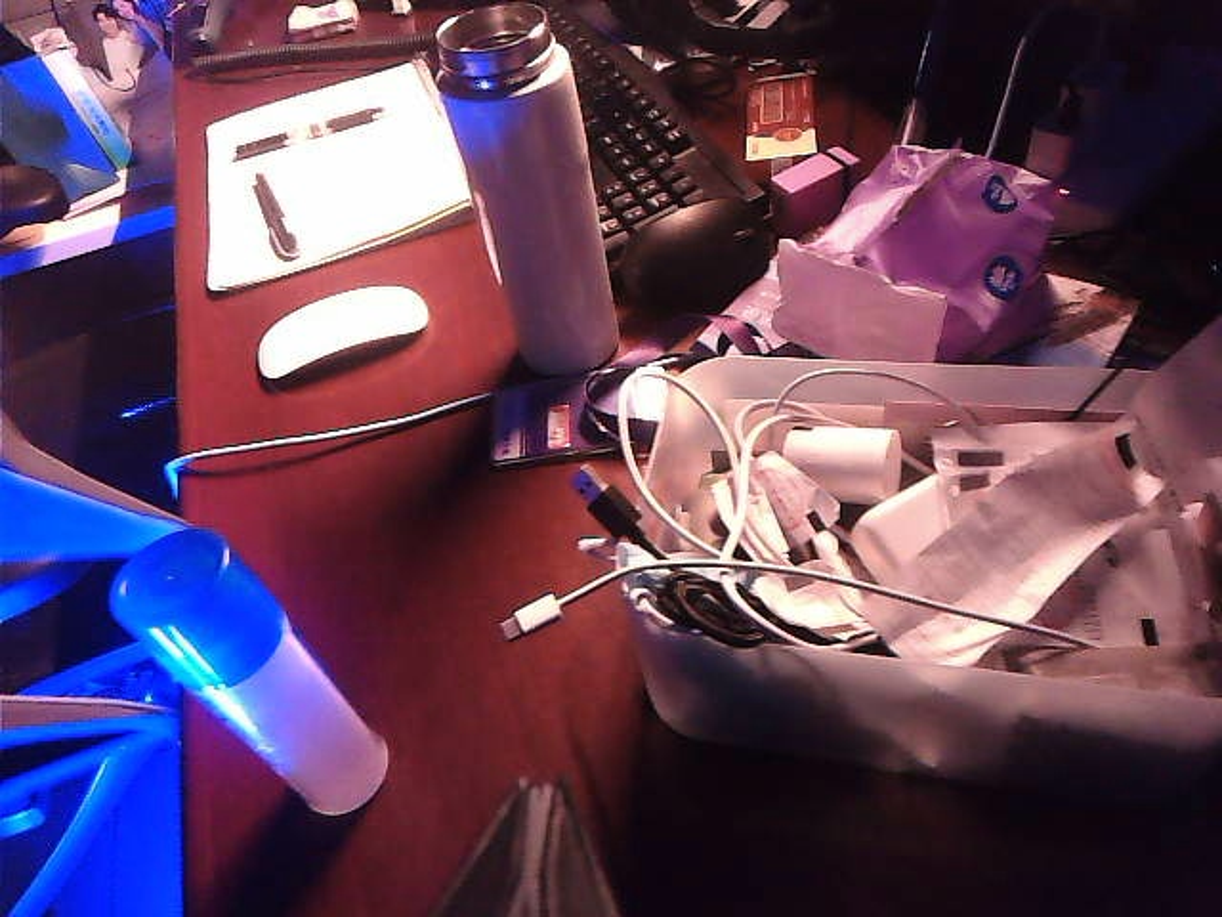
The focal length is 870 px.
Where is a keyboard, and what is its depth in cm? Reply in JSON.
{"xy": [650, 144], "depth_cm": 64.0}
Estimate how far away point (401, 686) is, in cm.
40.6
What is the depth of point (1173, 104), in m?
0.587
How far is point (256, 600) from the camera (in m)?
0.281
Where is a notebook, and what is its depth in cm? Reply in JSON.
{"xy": [335, 172], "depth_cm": 73.9}
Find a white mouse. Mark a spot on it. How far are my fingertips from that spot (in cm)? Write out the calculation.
Where the fingertips would meet: pixel (540, 794), depth ≈ 9.6 cm
White mouse: pixel (340, 331), depth ≈ 58.1 cm
Ahead = object depth - fingertip depth = 58.1 - 9.6 = 48.5 cm
Right of the fingertips ≈ -17.9 cm
Down from the fingertips ≈ -12.0 cm
Total distance = √(ahead² + right² + down²) = √(48.5² + (-17.9)² + (-12.0)²) = 53.1 cm
